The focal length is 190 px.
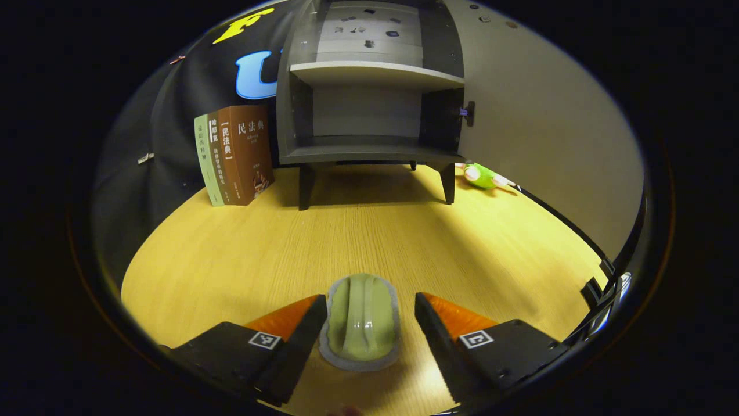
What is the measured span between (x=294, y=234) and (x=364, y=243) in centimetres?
12.3

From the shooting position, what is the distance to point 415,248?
28.0 cm

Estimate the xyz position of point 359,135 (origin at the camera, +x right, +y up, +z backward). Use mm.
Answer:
(-29, 240, -505)

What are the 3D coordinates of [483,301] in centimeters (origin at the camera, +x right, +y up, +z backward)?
(15.3, -14.1, -18.3)

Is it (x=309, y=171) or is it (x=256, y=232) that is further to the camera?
(x=309, y=171)

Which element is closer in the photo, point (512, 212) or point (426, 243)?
point (426, 243)

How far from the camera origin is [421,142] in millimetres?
451

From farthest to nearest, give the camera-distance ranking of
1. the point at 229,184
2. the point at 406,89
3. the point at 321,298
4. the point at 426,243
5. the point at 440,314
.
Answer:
1. the point at 406,89
2. the point at 229,184
3. the point at 426,243
4. the point at 321,298
5. the point at 440,314

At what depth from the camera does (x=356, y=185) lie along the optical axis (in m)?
0.49

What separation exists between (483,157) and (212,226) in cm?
55.5

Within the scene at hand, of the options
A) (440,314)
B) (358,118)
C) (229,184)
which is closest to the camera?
(440,314)

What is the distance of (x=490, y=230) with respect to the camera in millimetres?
322

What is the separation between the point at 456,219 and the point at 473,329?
310 mm

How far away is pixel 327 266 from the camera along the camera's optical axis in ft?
0.80

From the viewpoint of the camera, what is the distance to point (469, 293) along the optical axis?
0.20 meters

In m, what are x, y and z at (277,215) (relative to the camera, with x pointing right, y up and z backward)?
(-0.190, -0.016, -0.349)

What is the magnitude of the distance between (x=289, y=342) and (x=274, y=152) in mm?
728

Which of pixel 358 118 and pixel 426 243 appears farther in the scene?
pixel 358 118

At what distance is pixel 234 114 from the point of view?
271mm

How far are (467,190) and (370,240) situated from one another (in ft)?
1.19

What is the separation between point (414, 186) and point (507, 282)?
0.36 m

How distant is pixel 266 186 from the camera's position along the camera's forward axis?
18.25 inches

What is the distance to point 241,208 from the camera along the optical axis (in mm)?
367
